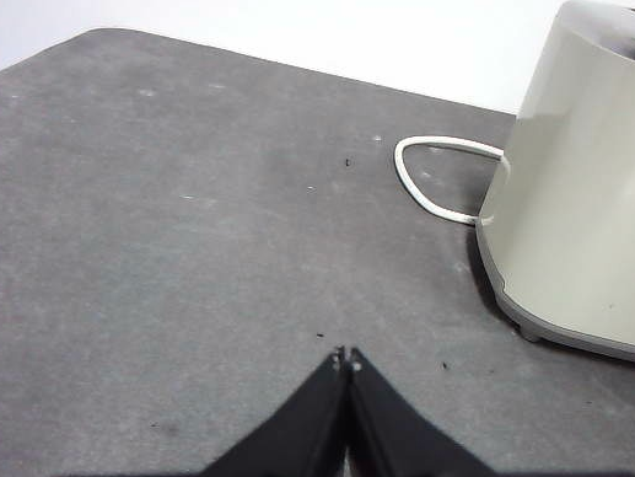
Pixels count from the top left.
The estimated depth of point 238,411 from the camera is 0.26 meters.
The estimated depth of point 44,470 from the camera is 0.22 meters.
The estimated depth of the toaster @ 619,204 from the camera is 0.28 meters.
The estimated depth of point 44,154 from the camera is 0.43 meters.
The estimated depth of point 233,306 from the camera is 0.32 meters.
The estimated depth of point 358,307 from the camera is 0.34 meters.
